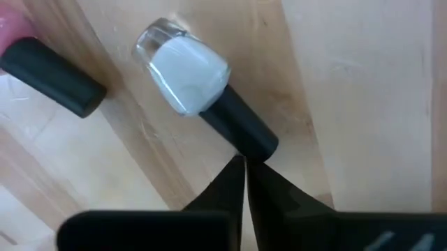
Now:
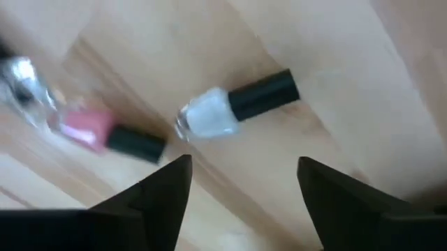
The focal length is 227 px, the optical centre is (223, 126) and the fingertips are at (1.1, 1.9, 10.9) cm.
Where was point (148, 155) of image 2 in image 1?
[69, 101]
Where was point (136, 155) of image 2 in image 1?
[49, 94]
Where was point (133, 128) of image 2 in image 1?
[59, 55]
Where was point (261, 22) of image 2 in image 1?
out of view
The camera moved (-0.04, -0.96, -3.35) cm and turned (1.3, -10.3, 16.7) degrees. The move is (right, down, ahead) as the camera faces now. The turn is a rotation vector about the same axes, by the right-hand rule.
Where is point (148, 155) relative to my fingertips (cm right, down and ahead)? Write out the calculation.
Match in image 1: (69, 101)
Lens distortion: small
Corrected for the turn = (69, 101) rotated by (-1.3, 10.3, -16.7) degrees = (122, 144)
Disparity in x = 122 − 148 = -26 px
Pixels from centre = 122 − 223 = -101 px
Depth = (focal length × move right − pixels from centre × move ahead) / disparity = (227 × (-0.04) − (-101) × (-3.35)) / (-26) = (-9.08 − 338.35) / (-26) = -347.43 / (-26) = 13.4 cm
Right of the camera = (x − centre x) × depth / focal length = (148 − 223) × 13.4 / 227 = -4.4 cm
Down from the camera = (y − centre y) × depth / focal length = (155 − 126) × 13.4 / 227 = 1.7 cm
From the fingertips = (right, down, depth) − fingertips = (-4.4, 1.7, 13.4) − (1.1, 1.9, 10.9) = (-5.5, -0.2, 2.5) cm
Is that point where the fingertips would close? no
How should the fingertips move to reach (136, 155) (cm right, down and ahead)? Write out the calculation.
Match in image 1: (49, 94)
Lens distortion: small
Corrected for the turn = (49, 94) rotated by (-1.3, 10.3, -16.7) degrees = (105, 143)
Disparity in x = 105 − 136 = -31 px
Pixels from centre = 105 − 223 = -118 px
Depth = (focal length × move right − pixels from centre × move ahead) / disparity = (227 × (-0.04) − (-118) × (-3.35)) / (-31) = (-9.08 − 395.3) / (-31) = -404.38 / (-31) = 13.0 cm
Right of the camera = (x − centre x) × depth / focal length = (136 − 223) × 13.0 / 227 = -5.0 cm
Down from the camera = (y − centre y) × depth / focal length = (155 − 126) × 13.0 / 227 = 1.7 cm
From the fingertips = (right, down, depth) − fingertips = (-5.0, 1.7, 13.0) − (1.1, 1.9, 10.9) = (-6.1, -0.2, 2.1) cm
Is that point where the fingertips would close? no
